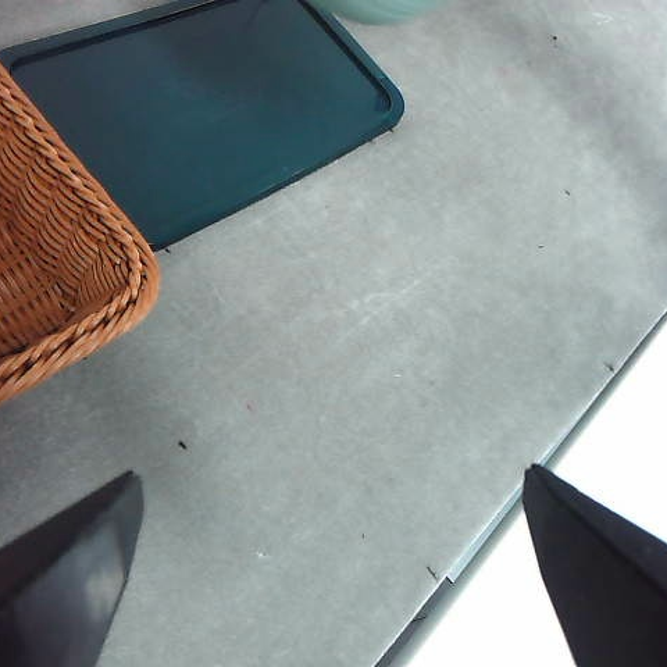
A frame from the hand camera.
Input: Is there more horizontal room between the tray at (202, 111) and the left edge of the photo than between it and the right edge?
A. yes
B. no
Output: B. no
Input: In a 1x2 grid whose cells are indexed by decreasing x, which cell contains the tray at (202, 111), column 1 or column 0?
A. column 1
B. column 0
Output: A. column 1
